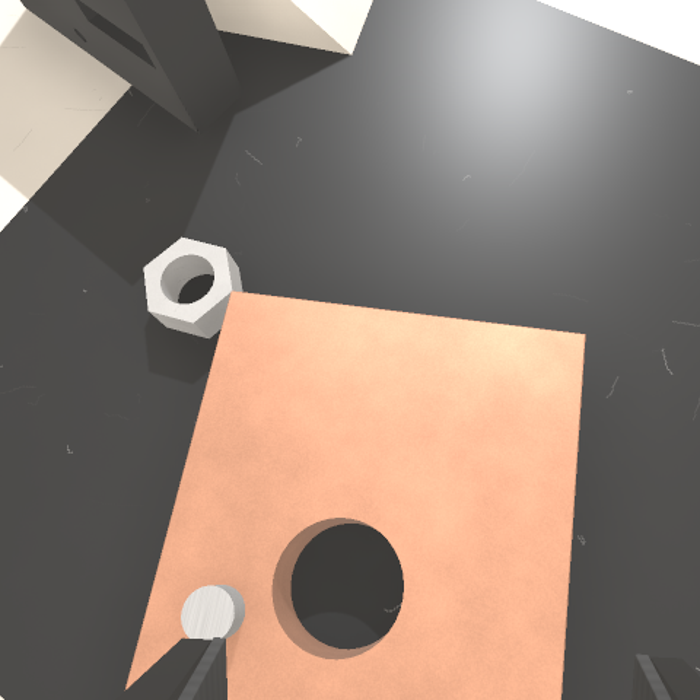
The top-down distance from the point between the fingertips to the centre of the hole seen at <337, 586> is 3.7 cm.
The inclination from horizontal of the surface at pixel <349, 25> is 46 deg.
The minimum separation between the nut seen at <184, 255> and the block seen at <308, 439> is 0.5 cm.
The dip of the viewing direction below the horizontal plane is 69 deg.
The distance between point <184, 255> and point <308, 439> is 11.0 cm.
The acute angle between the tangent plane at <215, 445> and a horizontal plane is 0 deg.
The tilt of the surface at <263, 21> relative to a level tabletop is 90 deg.
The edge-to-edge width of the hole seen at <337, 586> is 4.9 cm.
